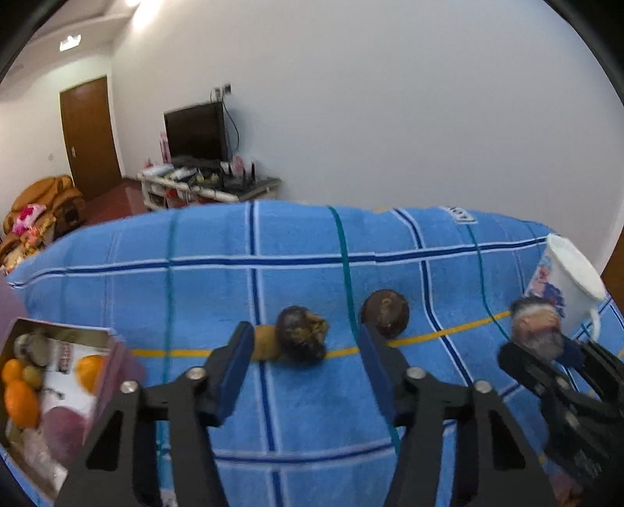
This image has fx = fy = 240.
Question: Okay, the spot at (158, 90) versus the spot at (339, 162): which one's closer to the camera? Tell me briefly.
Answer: Closer: the spot at (339, 162)

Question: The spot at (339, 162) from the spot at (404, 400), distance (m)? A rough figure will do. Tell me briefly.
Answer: I get 1.25 metres.

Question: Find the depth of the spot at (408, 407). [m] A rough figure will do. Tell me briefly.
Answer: About 0.06 metres.

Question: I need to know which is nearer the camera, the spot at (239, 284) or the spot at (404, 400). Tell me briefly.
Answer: The spot at (404, 400) is nearer.

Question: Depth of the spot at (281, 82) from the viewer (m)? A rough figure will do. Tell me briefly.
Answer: Roughly 1.04 metres.

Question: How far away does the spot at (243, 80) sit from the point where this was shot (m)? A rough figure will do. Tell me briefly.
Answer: Roughly 1.13 metres from the viewpoint.

